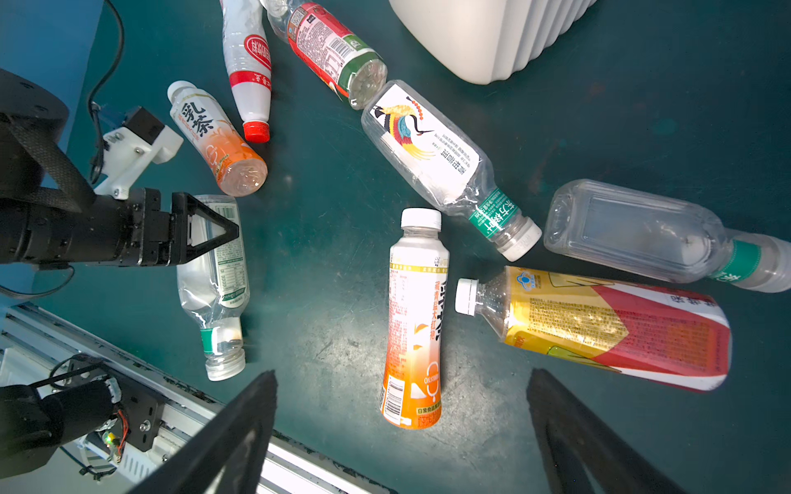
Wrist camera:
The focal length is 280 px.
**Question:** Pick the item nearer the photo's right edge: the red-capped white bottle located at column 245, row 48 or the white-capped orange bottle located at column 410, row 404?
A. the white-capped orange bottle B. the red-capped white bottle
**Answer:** A

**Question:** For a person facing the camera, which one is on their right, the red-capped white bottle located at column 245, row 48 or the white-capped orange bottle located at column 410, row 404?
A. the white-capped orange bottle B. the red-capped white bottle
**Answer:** B

